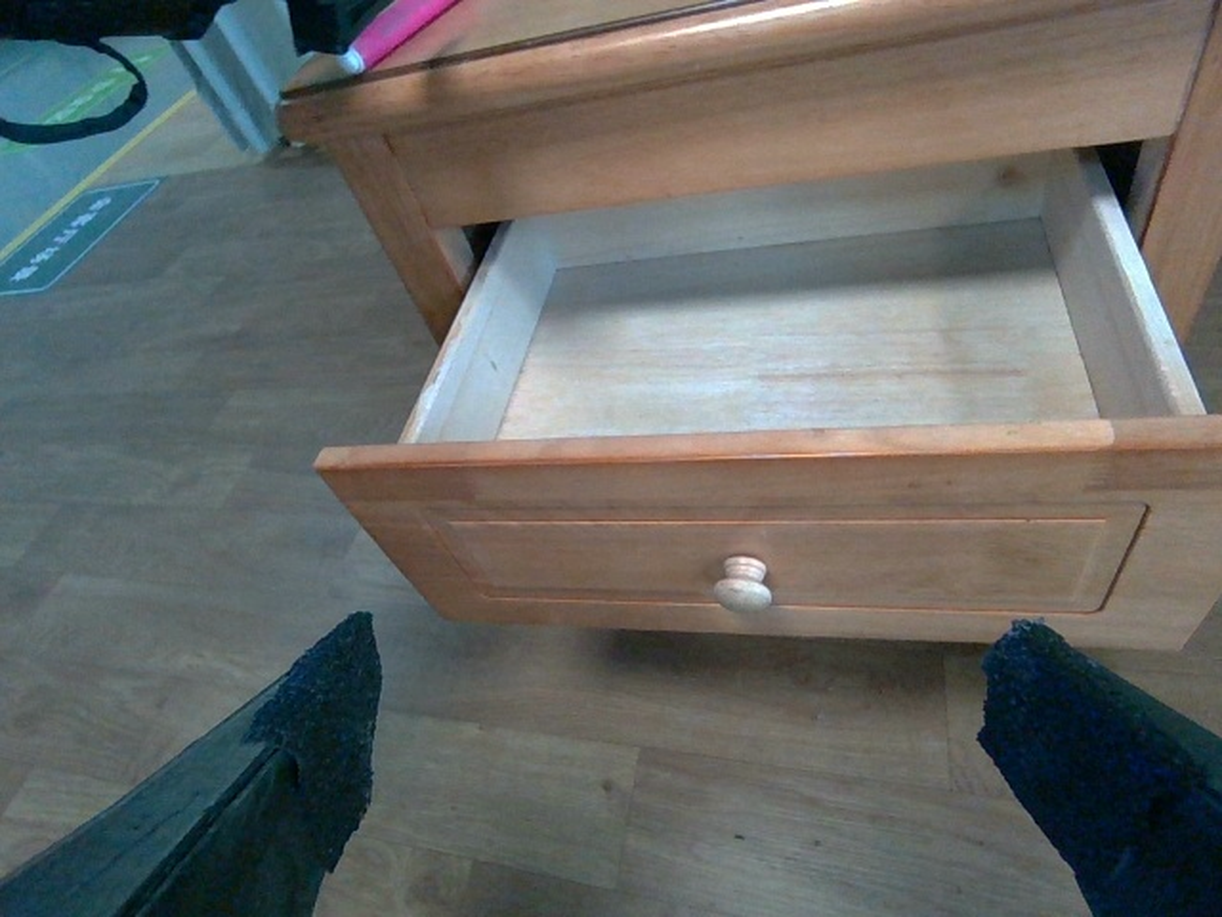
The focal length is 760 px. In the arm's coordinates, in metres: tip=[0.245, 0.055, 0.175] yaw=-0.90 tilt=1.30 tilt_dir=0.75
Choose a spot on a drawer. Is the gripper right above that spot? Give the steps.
Drawer: pixel (902, 390)
Going straight down, the gripper lands: below the image
Gap right in the image ≈ 0.095 m
Gap up in the image ≈ 0.263 m
Image right, in the arm's axes = (cos(yaw), sin(yaw)) = (cos(-0.90), sin(-0.90)) = (0.622, -0.783)
Image up, in the arm's axes = (-sin(yaw), cos(yaw)) = (0.783, 0.622)
Move = gap right * image right + gap up * image up = 0.095 * (0.622, -0.783) + 0.263 * (0.783, 0.622) = (0.265, 0.089) m
New position = tip + move = (0.245, 0.055) + (0.265, 0.089) = (0.510, 0.144) m
Length of the move = sqrt(0.265^2 + 0.089^2) = 0.280 m
Lined up (within 0.02 m)? 0.280 >= 0.02, so no
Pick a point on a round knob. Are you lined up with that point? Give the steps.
Round knob: pixel (739, 593)
Going straight down, the gripper lands: below the image
Gap right in the image ≈ -0.004 m
Gap up in the image ≈ 0.127 m
Image right, in the arm's axes = (cos(yaw), sin(yaw)) = (cos(-0.90), sin(-0.90)) = (0.622, -0.783)
Image up, in the arm's axes = (-sin(yaw), cos(yaw)) = (0.783, 0.622)
Move = gap right * image right + gap up * image up = -0.004 * (0.622, -0.783) + 0.127 * (0.783, 0.622) = (0.097, 0.082) m
New position = tip + move = (0.245, 0.055) + (0.097, 0.082) = (0.342, 0.137) m
Length of the move = sqrt(0.097^2 + 0.082^2) = 0.127 m
Lined up (within 0.02 m)? 0.127 >= 0.02, so no
